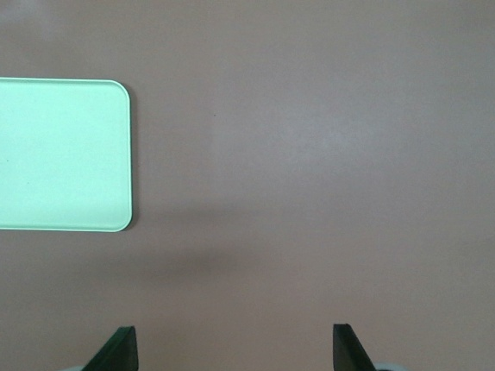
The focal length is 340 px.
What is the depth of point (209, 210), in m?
0.605
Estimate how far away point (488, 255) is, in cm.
61.3
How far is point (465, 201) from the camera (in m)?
0.602
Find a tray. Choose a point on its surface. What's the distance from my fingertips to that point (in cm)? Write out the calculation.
Where the fingertips would meet: pixel (235, 330), depth: about 16.4 cm
Tray: pixel (54, 135), depth: about 58.6 cm
Forward = object depth - fingertip depth = 58.6 - 16.4 = 42.2 cm
Right of the fingertips: about -34.8 cm
Down from the fingertips: about -18.8 cm
Distance = sqrt(forward^2 + right^2 + down^2) = sqrt(42.2^2 + (-34.8)^2 + (-18.8)^2) = 57.8 cm
